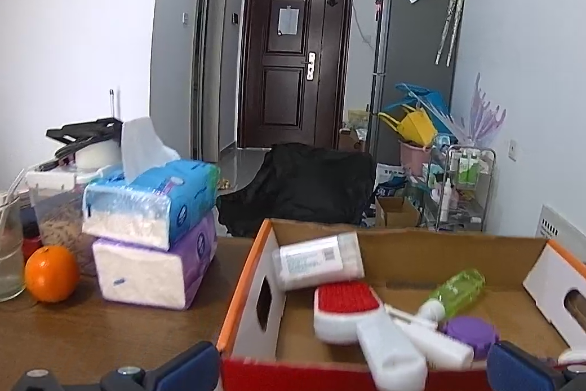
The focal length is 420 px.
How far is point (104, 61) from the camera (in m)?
2.15
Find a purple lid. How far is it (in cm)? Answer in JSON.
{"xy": [470, 330], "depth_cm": 36.4}
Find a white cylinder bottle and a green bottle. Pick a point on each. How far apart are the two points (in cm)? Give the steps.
White cylinder bottle: at (318, 260), depth ≈ 38.7 cm
Green bottle: at (456, 294), depth ≈ 40.5 cm
Offset across the image ≈ 13.8 cm
Depth offset = 40.5 − 38.7 = 1.8 cm
Distance = √(offset across the image² + depth offset²) = √(13.8² + 1.8²) = 13.9 cm
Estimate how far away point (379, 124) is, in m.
2.88
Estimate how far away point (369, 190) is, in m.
1.60
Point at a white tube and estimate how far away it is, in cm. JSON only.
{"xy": [436, 345], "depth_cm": 32.8}
